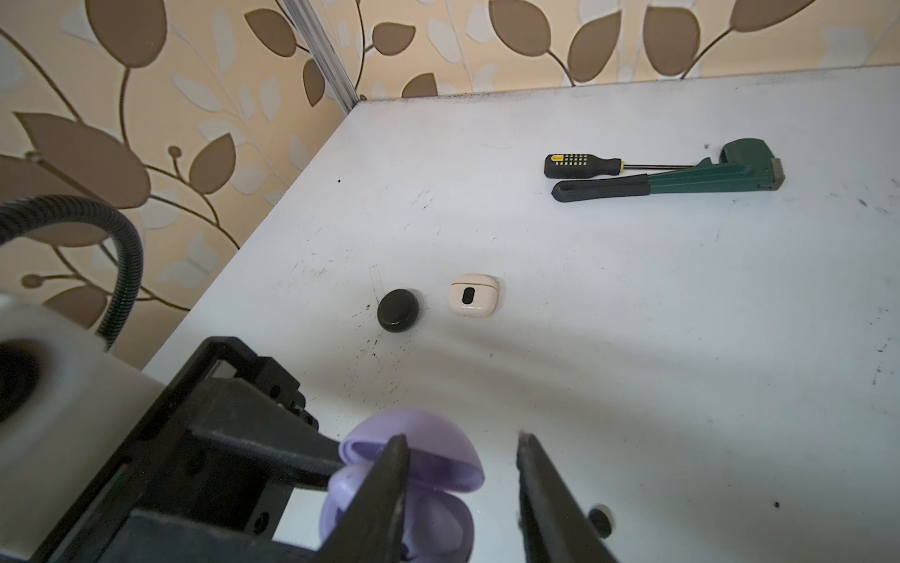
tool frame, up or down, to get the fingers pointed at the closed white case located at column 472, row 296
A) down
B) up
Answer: A) down
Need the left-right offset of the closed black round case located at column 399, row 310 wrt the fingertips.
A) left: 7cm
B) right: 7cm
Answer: A) left: 7cm
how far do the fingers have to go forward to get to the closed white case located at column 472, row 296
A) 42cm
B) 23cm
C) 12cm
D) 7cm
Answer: B) 23cm
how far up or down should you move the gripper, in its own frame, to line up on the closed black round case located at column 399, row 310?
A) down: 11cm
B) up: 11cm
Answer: A) down: 11cm
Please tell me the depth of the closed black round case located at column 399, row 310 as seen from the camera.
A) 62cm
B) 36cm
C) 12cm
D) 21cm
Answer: B) 36cm
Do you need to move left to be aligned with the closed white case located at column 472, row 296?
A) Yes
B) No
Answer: B) No
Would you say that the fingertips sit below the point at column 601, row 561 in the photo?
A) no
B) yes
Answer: A) no
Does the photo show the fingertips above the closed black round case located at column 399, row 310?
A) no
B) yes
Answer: A) no
